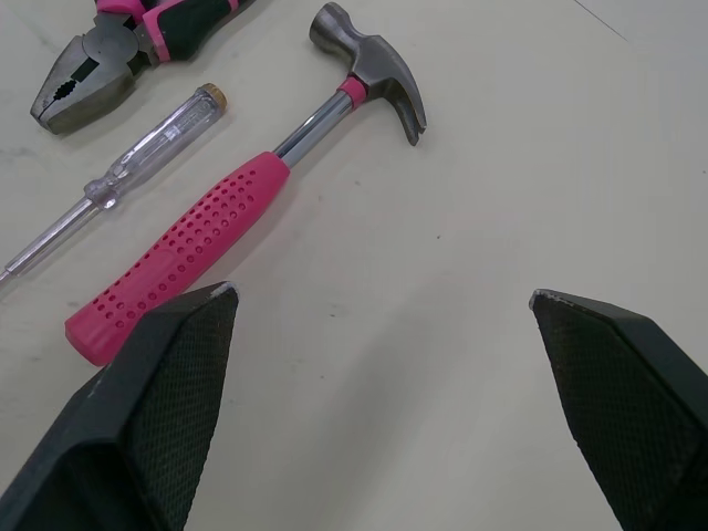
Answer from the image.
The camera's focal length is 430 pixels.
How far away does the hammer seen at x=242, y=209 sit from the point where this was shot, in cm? Approximately 17.3 centimeters
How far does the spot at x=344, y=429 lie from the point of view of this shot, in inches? Approximately 6.8 inches
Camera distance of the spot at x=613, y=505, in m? Approximately 0.072 meters
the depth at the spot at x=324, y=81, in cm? Approximately 21.1 centimeters
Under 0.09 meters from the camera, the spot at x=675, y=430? Yes
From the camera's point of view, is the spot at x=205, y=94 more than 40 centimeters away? No
